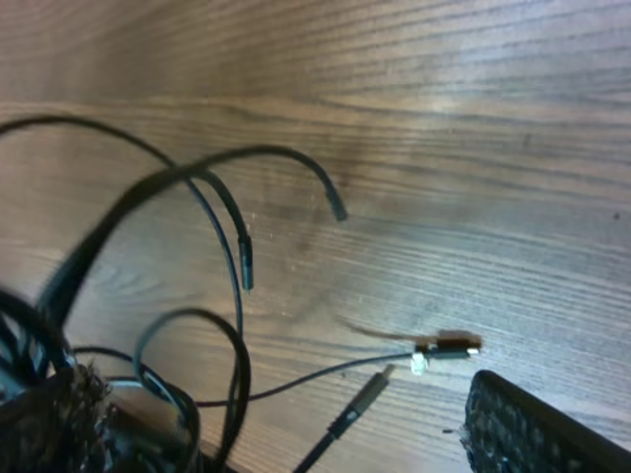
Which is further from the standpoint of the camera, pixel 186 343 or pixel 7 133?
pixel 7 133

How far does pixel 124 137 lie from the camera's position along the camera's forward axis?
1.153ft

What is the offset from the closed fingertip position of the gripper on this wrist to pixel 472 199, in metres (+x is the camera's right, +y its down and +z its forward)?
(0.092, -0.055, 0.144)

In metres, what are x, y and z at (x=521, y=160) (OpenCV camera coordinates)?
(0.104, -0.038, 0.222)

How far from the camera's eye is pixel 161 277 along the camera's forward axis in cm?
39.0

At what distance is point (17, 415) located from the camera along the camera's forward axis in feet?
0.215

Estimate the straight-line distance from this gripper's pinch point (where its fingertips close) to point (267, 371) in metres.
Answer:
0.282

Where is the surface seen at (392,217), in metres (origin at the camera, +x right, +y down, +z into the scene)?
(0.047, -0.012, 0.264)

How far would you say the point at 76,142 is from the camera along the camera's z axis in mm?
384

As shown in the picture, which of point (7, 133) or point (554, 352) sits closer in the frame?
point (554, 352)

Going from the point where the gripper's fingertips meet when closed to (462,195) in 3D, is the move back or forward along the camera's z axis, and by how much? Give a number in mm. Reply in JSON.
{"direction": "forward", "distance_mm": 146}

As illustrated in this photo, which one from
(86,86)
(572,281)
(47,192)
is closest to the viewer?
(572,281)

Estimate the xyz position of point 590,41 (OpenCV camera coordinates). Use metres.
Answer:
(0.121, -0.086, 0.194)

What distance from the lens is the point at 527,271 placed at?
238 mm

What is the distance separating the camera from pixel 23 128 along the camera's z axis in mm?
418

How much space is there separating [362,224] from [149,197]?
0.189 m

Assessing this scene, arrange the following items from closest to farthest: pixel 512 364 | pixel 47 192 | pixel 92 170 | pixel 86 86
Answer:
pixel 512 364, pixel 86 86, pixel 92 170, pixel 47 192

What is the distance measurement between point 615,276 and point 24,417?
0.819 feet

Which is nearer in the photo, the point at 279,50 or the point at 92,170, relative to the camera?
the point at 279,50

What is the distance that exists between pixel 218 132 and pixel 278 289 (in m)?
0.125

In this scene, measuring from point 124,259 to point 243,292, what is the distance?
145mm

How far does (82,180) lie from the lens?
1.308ft

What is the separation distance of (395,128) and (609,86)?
99mm

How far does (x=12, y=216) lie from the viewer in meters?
0.489

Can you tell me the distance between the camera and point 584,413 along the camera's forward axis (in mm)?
250

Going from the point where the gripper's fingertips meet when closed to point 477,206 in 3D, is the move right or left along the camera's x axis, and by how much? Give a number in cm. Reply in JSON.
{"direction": "right", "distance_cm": 9.5}

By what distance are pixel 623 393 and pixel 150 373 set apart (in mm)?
409
